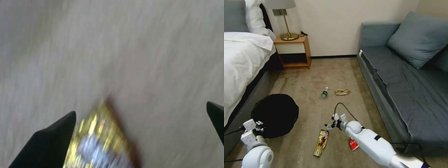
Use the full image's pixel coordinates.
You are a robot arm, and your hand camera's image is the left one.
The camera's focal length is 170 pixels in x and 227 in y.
The gold-brown snack wrapper at 94,164 and the spot at 4,142 sit about 5.0 inches from each other.
Looking through the camera, the spot at 189,43 is about 7.9 inches away.
The estimated distance from the spot at 223,67 to the spot at 49,55 is 9.2 inches.
Of the two, the gold-brown snack wrapper at 94,164 and the spot at 4,142, the one nearest the camera is the gold-brown snack wrapper at 94,164.
Between the spot at 168,144 and the spot at 12,71, the one more in the foreground is the spot at 168,144.
The estimated depth of the spot at 49,55 from the camera is 10.0 inches.
A string stretched from the spot at 12,71 to the spot at 168,144 would measure 9.2 inches.
